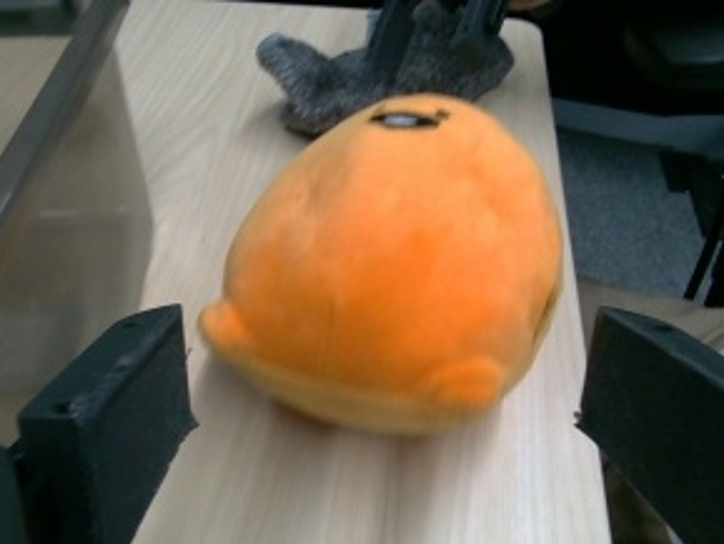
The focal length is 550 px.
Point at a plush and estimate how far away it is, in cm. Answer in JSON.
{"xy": [397, 256], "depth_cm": 17.1}
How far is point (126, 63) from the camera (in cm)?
44.8
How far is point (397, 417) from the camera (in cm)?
18.0
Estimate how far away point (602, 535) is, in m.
0.20
